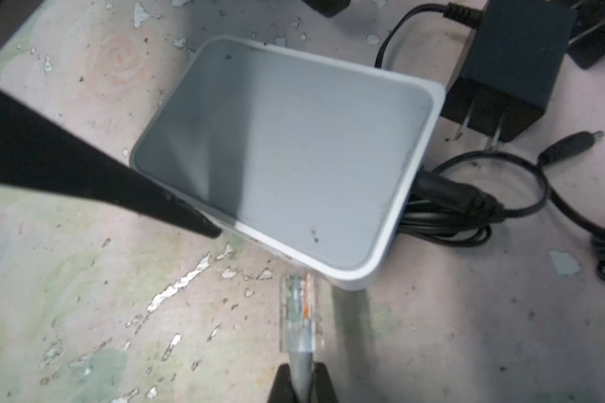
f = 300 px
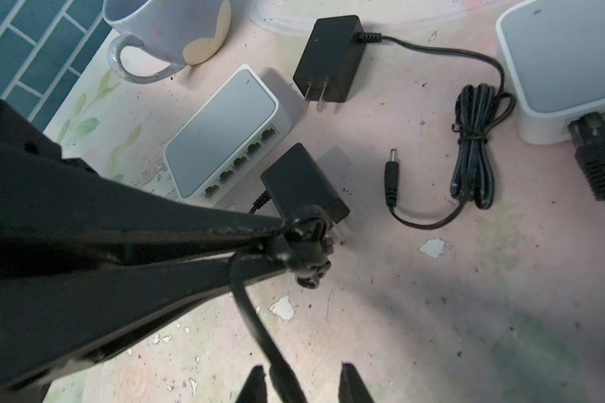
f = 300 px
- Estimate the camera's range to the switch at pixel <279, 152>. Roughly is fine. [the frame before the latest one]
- 4 inches
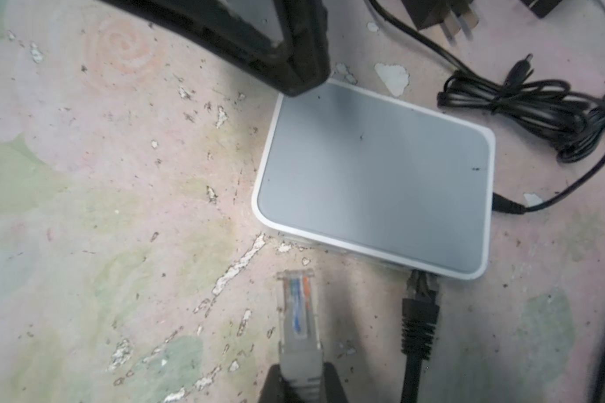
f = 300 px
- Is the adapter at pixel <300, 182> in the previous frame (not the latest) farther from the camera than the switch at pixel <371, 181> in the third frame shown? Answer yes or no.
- yes
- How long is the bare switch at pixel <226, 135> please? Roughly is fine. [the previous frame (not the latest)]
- 4 inches
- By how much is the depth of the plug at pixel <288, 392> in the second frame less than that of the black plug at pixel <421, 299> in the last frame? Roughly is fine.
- 2 inches
